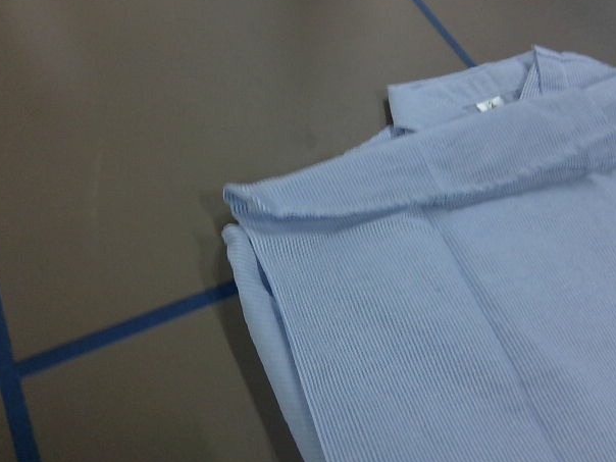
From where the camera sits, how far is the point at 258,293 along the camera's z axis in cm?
27.0

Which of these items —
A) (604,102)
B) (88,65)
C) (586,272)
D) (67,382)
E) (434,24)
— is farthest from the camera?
(434,24)

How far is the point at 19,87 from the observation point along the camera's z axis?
1.077 ft

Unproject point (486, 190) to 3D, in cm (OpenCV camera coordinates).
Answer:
(12.8, -2.9, 33.7)

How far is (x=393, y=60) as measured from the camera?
400 millimetres

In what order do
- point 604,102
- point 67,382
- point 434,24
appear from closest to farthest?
1. point 67,382
2. point 604,102
3. point 434,24

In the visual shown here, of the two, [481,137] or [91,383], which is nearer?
[91,383]

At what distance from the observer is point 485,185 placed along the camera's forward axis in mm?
340

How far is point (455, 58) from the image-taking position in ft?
1.358

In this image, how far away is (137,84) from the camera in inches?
13.55

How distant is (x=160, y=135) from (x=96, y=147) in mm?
42

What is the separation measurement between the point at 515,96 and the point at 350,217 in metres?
0.207

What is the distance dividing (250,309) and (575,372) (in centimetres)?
19.0

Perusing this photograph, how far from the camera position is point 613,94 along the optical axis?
0.384m

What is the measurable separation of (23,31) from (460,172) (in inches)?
13.31

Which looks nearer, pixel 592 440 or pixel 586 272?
pixel 592 440

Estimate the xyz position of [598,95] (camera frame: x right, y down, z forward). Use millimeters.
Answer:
(235, -110, 381)

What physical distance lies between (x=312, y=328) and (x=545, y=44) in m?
0.362

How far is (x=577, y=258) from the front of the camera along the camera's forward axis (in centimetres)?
31.9

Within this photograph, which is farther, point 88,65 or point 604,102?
point 604,102

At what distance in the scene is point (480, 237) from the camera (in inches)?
12.49

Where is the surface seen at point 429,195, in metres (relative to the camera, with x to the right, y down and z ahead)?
(0.083, -0.024, 0.324)

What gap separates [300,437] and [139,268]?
0.133 m
